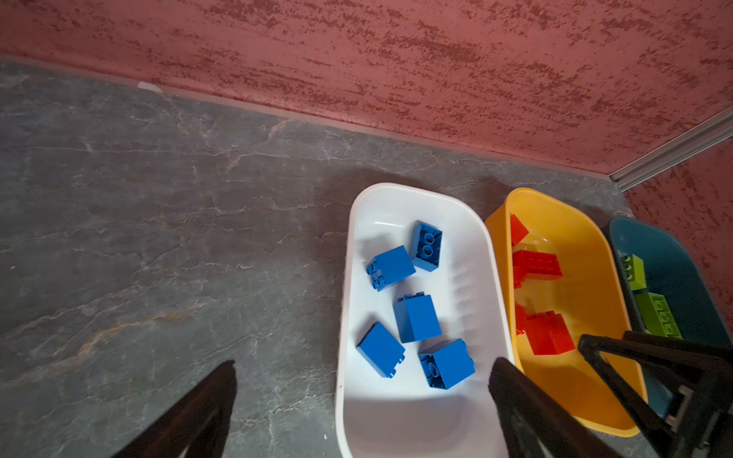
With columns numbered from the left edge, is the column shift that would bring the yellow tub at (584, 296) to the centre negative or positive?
Negative
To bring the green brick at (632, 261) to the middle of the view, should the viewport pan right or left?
Right
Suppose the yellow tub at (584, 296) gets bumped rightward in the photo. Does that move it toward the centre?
No
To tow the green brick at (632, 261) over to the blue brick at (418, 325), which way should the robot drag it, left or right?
Left
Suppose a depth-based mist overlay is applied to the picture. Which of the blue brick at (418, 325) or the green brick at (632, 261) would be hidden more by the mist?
The green brick
